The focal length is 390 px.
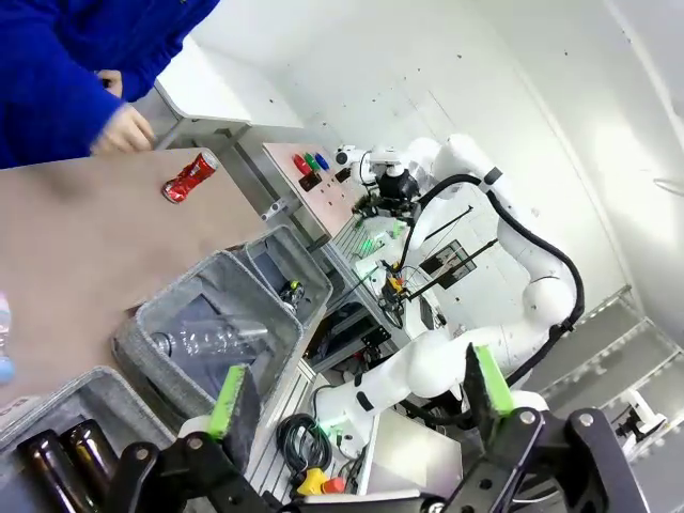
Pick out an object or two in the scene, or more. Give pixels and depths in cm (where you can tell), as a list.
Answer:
- basket (280, 260): 101.3 cm
- can (291, 292)

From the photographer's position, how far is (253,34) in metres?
2.211

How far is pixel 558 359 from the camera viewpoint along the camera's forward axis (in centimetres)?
313.5

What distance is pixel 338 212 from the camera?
7.313 ft

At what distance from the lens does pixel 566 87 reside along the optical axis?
2.123m

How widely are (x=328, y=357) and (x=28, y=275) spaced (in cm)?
185.3

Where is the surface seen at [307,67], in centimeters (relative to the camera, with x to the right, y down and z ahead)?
(-30.5, -168.6, 306.0)

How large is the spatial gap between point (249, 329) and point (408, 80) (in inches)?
110.63

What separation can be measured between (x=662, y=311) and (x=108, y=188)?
3.471 metres

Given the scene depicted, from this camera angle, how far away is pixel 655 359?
2212 millimetres

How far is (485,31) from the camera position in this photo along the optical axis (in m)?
2.580

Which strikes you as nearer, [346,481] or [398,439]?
[346,481]

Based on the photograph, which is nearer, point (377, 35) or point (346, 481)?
point (346, 481)

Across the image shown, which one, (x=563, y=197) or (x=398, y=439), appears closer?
(x=398, y=439)

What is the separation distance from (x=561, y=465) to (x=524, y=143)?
321.2 centimetres

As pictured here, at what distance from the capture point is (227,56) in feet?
7.316

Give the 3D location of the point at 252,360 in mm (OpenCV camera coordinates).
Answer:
(-168, 184, 697)

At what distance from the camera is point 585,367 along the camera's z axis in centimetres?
280.6
